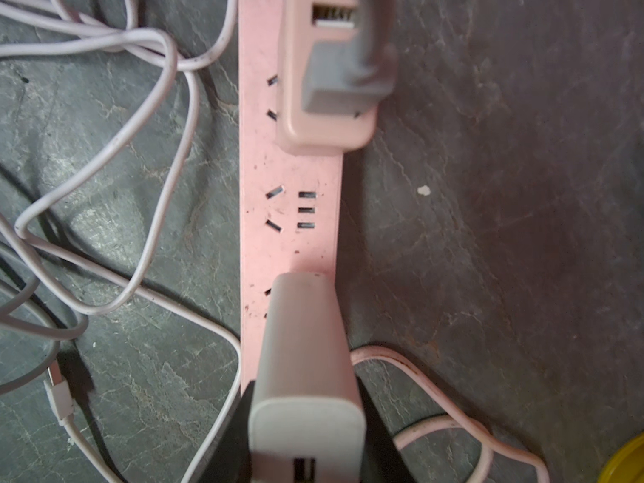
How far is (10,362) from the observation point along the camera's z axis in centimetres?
14.1

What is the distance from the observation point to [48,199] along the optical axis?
0.102 meters

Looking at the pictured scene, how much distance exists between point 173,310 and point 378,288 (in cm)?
11.6

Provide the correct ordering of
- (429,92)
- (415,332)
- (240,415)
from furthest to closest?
(415,332)
(429,92)
(240,415)

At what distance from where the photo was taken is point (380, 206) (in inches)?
6.41

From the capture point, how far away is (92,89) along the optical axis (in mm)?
122

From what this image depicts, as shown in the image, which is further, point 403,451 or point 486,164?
point 403,451

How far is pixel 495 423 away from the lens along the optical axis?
0.218m

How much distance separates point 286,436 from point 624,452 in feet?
1.047

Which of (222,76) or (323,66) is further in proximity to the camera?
(222,76)

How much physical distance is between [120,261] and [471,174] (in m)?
0.197

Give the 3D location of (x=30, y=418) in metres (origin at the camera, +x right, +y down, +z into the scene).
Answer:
(-0.168, 0.095, 0.151)

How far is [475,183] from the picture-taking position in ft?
0.561

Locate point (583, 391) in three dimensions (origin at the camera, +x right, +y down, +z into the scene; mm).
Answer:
(186, 100, 226)

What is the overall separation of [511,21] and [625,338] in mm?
214

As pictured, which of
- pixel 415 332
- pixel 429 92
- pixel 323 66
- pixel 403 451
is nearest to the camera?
pixel 323 66

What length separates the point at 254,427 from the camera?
63mm

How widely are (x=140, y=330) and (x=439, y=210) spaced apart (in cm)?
18.0

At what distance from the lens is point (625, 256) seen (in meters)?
0.204

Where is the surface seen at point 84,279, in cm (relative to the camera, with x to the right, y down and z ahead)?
(-12.5, 1.9, 13.9)

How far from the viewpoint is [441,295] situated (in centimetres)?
18.5

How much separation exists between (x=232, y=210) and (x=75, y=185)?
0.066 metres

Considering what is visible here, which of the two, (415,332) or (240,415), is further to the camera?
(415,332)
